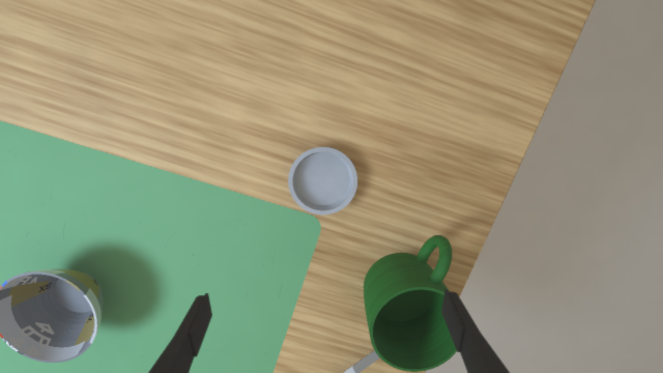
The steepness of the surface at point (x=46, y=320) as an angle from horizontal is 62 degrees.
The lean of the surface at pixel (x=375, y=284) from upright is 2 degrees.
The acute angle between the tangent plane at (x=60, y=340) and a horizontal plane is 65 degrees.
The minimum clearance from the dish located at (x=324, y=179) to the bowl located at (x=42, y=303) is 18.7 centimeters.
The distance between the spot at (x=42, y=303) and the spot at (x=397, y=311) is 33.1 centimeters.
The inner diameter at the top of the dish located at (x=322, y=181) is 5.3 centimeters.
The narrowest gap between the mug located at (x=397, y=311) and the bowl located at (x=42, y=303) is 22.6 centimeters.
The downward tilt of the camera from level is 77 degrees.
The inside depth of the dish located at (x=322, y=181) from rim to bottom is 0.9 centimeters.
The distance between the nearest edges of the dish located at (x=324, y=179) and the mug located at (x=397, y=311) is 6.4 centimeters.
